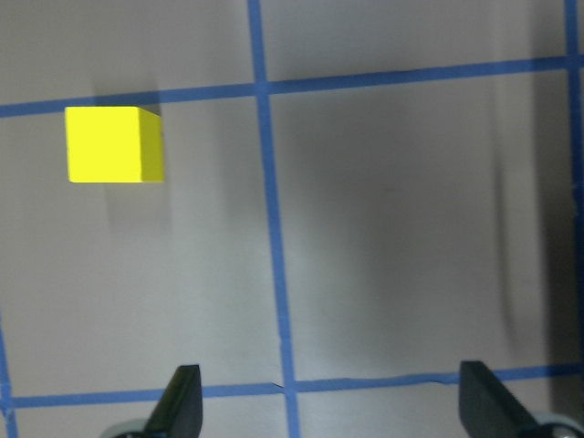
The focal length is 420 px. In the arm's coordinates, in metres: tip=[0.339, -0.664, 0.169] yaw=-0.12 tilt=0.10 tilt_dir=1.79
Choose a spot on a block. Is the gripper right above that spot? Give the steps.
Block: at (114, 141)
Where the gripper would land: (320, 290)
Gap right in the picture ~ -0.138 m
Gap up in the picture ~ 0.111 m
Picture right, in the arm's axes = (cos(yaw), sin(yaw)) = (cos(-0.12), sin(-0.12)) = (0.993, -0.120)
Picture up, in the arm's axes = (-sin(yaw), cos(yaw)) = (0.120, 0.993)
Move = gap right * picture right + gap up * picture up = -0.138 * (0.993, -0.120) + 0.111 * (0.120, 0.993) = (-0.124, 0.127) m
Goal = tip + move = (0.339, -0.664) + (-0.124, 0.127) = (0.215, -0.537) m
Distance to move = sqrt((-0.124)**2 + 0.127**2) = 0.177 m
Lined up (within 0.02 m)? 0.177 >= 0.02, so no
